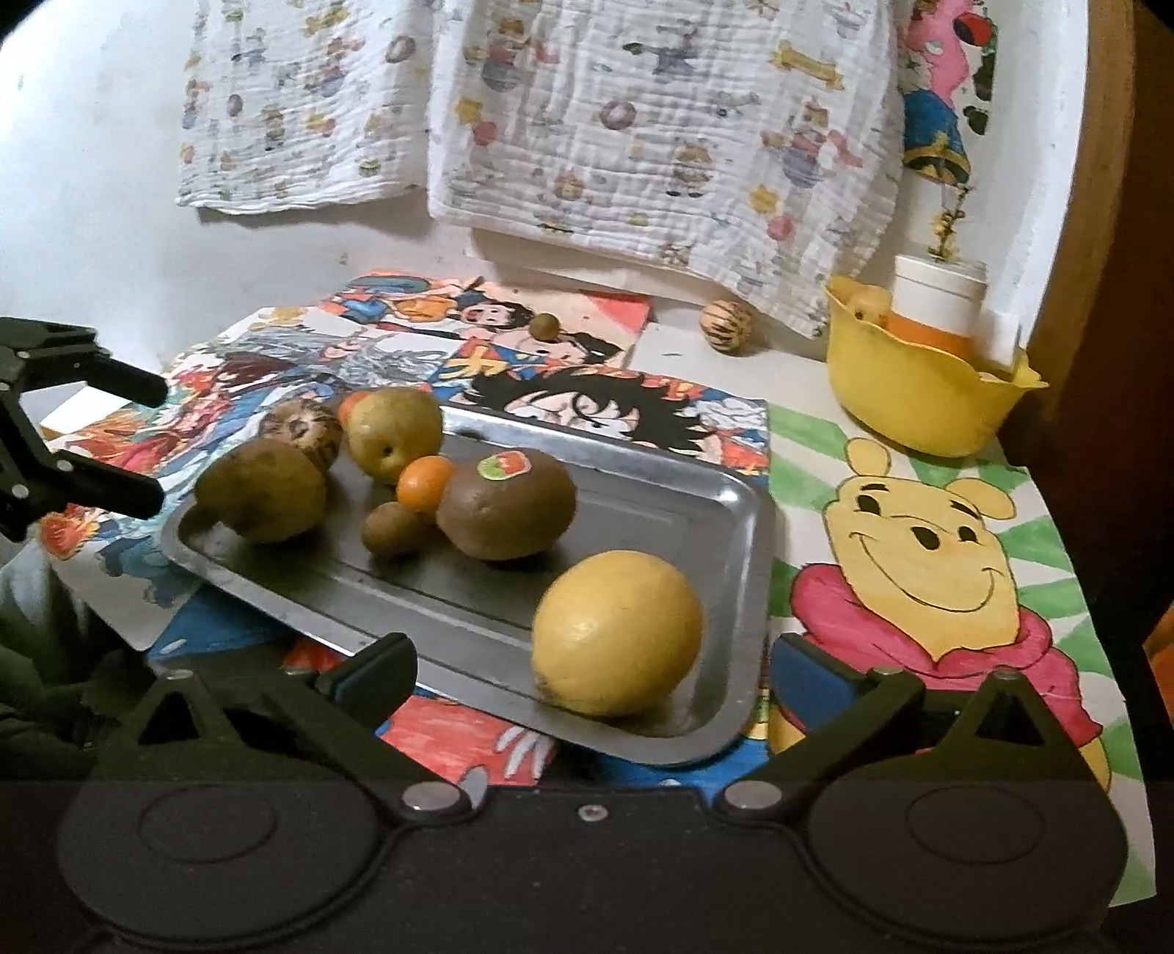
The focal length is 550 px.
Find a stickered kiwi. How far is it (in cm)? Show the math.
Location: (507, 507)
Endpoints: (437, 523), (576, 490)
Span in the image = √((576 - 437)² + (523 - 490)²) = 143 px
Physical span ≈ 6.5 cm
Depth = focal length · physical span / span in the image = 550 · 6.5 / 143 = 25.0 cm
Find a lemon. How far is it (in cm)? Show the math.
Location: (617, 632)
Endpoints: (531, 634), (703, 634)
Span in the image = 703 - 531 = 172 px
Physical span ≈ 5.8 cm
Depth = focal length · physical span / span in the image = 550 · 5.8 / 172 = 18.5 cm
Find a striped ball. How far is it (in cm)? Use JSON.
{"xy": [725, 327], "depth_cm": 50.2}
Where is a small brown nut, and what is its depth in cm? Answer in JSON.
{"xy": [545, 325], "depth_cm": 49.0}
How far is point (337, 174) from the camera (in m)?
0.529
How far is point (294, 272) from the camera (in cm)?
65.0
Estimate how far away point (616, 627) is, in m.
0.170
